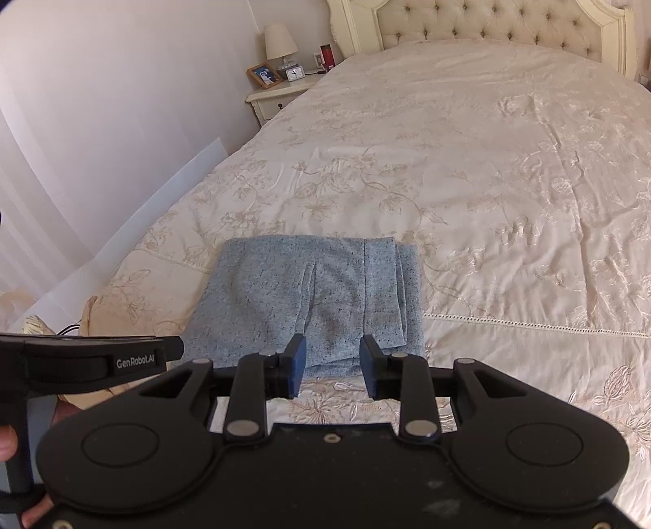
Q1. Would you say the point at (362, 403) lies more than 50 centimetres from where the camera is?
A1. No

Q2. please estimate depth for the point at (477, 385)
In centimetres, please.
A2. 7.1 centimetres

Q3. How far does the point at (347, 195) lie from the point of view of this shot in centimetres?
A3. 54.3 centimetres

